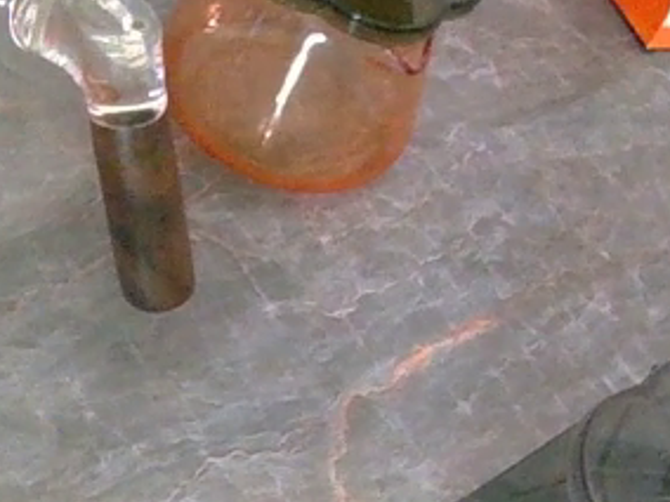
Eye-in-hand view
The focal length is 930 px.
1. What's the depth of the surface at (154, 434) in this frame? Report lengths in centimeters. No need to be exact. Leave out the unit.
29
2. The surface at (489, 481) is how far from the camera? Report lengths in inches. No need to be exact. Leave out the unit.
12
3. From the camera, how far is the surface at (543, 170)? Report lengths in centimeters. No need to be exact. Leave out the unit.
42
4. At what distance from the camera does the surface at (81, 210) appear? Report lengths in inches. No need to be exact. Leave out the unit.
13
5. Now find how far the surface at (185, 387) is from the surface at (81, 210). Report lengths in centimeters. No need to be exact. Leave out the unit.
7
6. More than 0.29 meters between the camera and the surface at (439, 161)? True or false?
True
